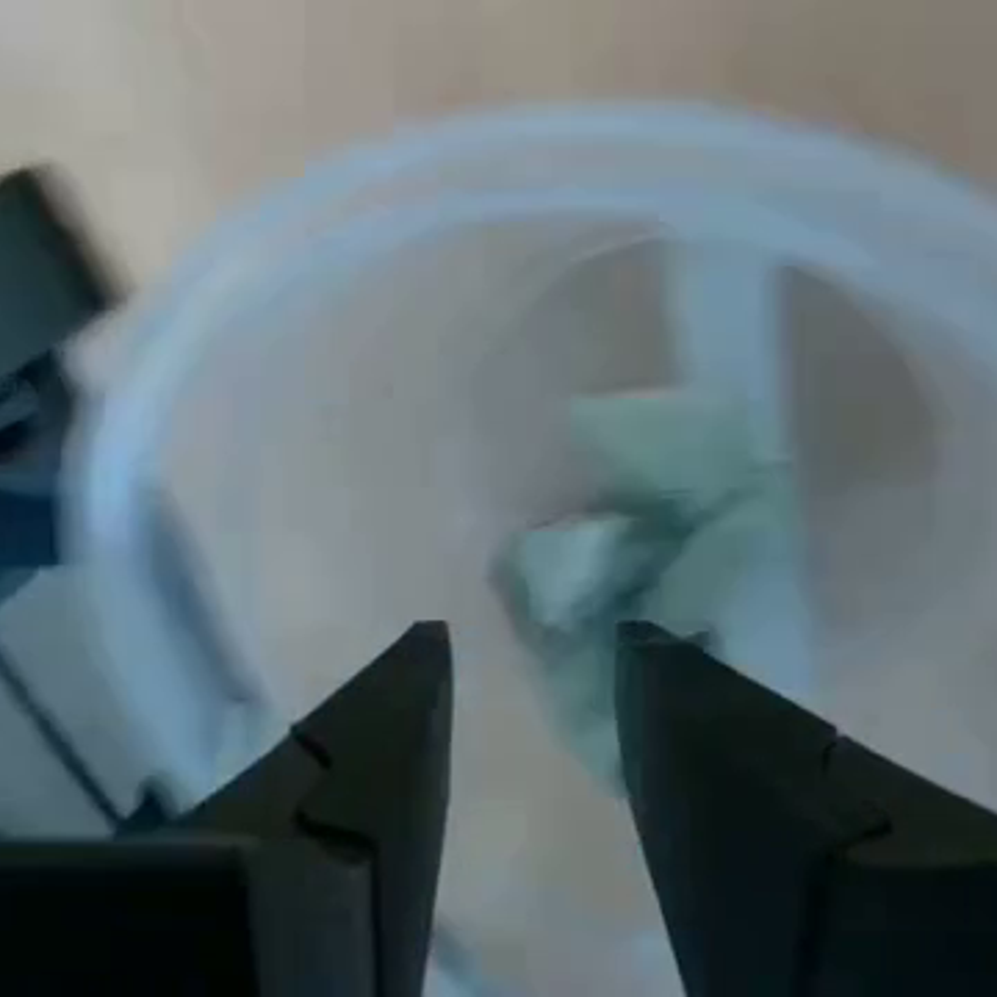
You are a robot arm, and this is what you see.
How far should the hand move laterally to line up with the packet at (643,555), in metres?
Best guess: 0.019 m right.
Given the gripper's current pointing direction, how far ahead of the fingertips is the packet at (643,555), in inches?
1.0 in forward.
